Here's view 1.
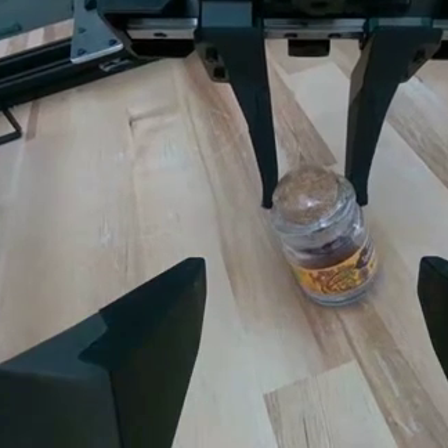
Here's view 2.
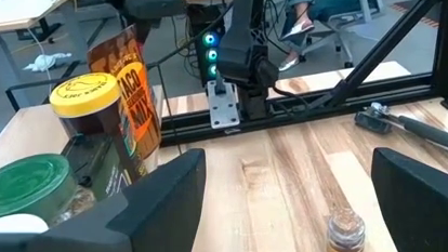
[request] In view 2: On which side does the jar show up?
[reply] right
